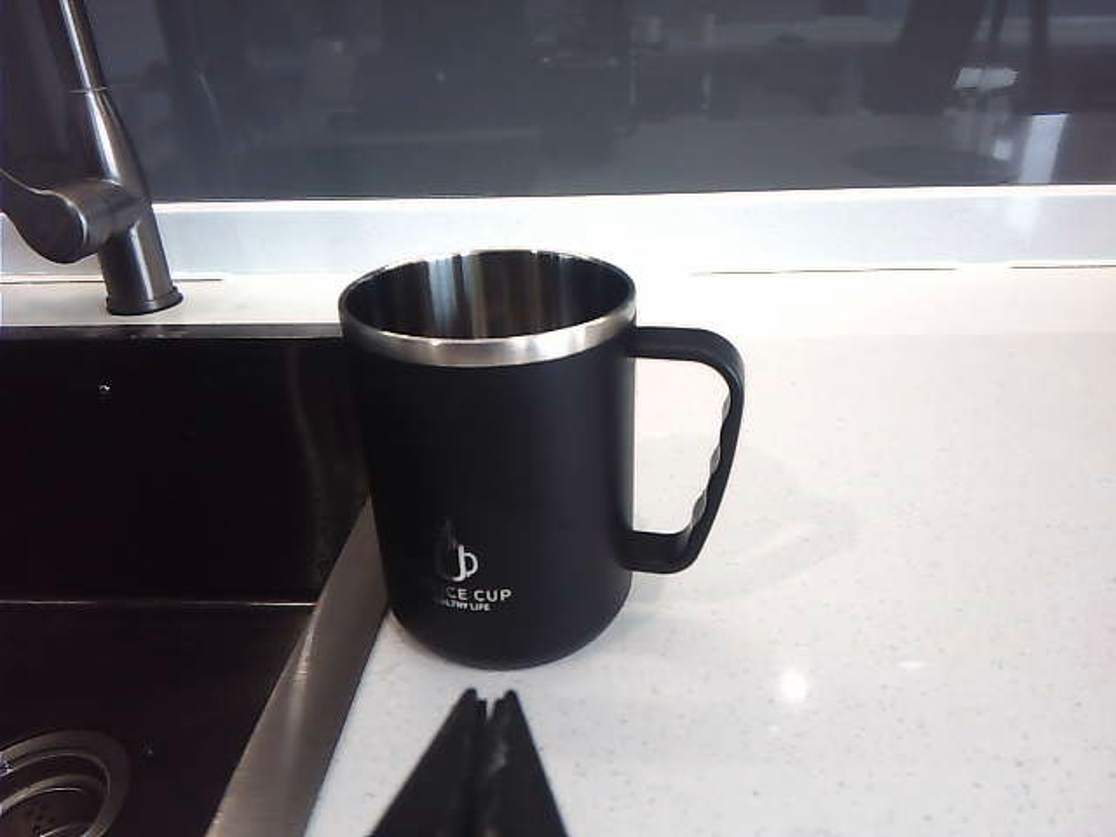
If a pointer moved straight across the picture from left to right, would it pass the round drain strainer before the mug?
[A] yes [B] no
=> A
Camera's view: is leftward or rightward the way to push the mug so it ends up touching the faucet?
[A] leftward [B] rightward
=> A
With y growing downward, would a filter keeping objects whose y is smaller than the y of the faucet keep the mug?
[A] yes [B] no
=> B
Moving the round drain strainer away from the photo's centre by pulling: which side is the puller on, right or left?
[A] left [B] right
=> A
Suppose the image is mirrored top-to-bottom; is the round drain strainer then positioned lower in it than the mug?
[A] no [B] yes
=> A
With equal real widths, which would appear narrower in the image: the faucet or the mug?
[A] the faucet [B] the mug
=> A
